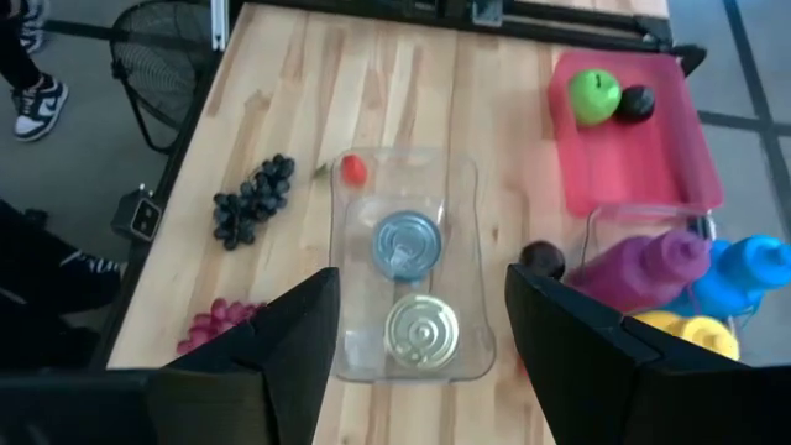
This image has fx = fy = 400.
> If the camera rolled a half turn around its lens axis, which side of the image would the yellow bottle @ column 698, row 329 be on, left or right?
left
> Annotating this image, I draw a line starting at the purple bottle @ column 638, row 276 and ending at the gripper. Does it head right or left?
left
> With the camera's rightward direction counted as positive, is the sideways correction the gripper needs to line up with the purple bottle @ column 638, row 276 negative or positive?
positive
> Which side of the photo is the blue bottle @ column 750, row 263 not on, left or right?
left
